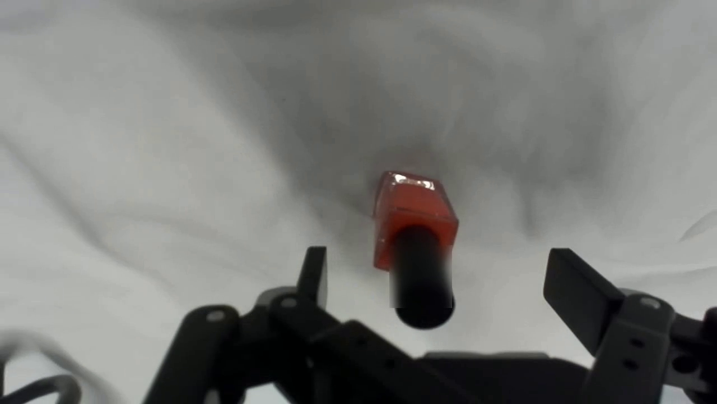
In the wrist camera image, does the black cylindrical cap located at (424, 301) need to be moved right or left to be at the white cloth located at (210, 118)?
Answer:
left
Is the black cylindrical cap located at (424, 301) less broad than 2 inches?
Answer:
yes
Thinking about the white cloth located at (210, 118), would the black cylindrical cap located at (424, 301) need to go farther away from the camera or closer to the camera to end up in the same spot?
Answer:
farther
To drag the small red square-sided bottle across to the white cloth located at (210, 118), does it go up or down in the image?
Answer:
up
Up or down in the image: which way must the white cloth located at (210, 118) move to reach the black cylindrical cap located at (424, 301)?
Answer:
down
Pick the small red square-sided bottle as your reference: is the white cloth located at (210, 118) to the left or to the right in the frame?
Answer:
left
